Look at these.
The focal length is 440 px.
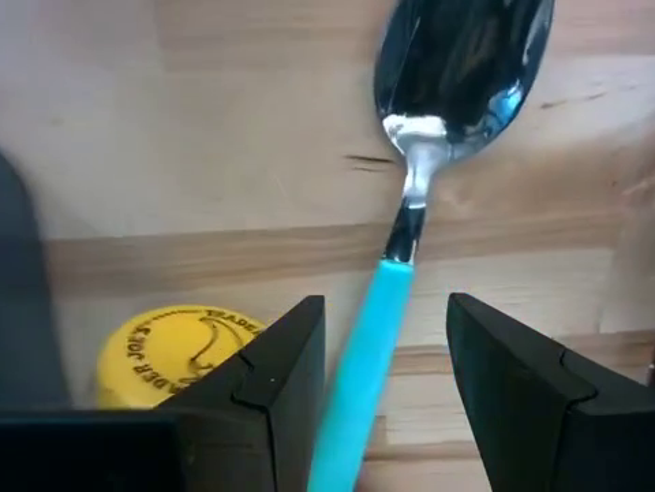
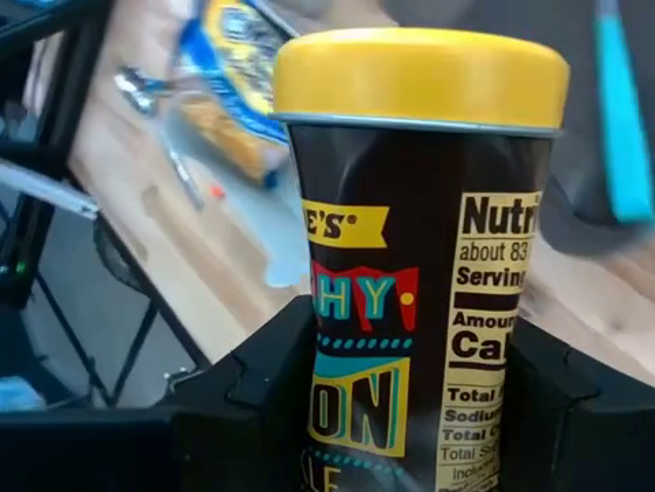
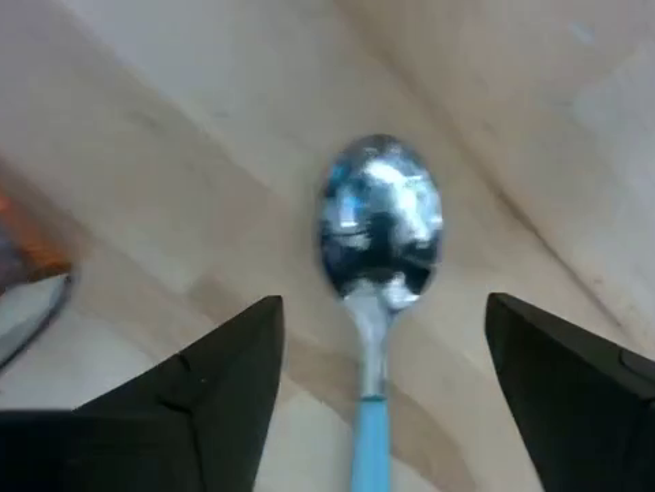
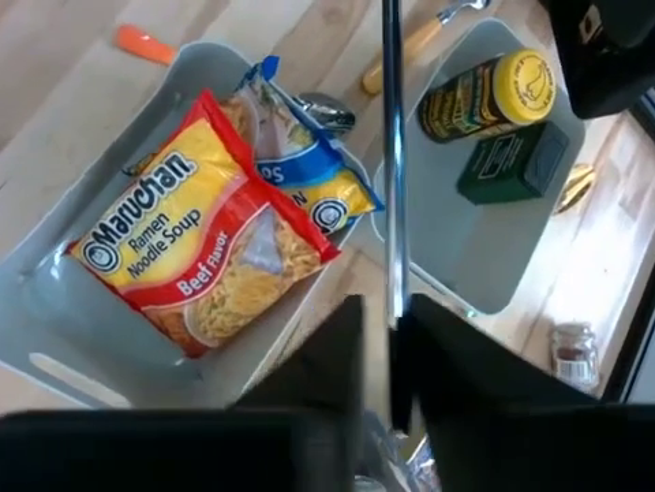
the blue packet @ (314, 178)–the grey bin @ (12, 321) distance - 17.6 cm
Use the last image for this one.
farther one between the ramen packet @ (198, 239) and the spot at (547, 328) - the spot at (547, 328)
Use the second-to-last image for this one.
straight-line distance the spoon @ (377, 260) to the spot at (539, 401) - 4.7 cm
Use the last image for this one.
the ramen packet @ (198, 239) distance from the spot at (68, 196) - 7.3 cm
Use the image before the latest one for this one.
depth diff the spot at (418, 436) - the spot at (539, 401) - 6.6 cm
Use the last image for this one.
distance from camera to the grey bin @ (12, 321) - 24.1 cm
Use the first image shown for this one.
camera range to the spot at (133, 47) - 11.6 cm
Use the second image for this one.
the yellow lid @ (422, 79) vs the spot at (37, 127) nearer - the yellow lid @ (422, 79)
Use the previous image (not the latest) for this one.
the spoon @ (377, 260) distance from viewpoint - 10.9 cm
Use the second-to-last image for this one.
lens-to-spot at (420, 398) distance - 14.0 cm
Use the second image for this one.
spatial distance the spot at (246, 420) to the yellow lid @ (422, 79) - 4.7 cm
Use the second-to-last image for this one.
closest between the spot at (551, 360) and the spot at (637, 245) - the spot at (551, 360)
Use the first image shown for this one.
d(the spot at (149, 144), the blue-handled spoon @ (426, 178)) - 7.7 cm
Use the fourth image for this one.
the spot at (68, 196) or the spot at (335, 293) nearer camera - the spot at (68, 196)
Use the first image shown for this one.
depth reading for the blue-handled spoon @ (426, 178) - 12.3 cm
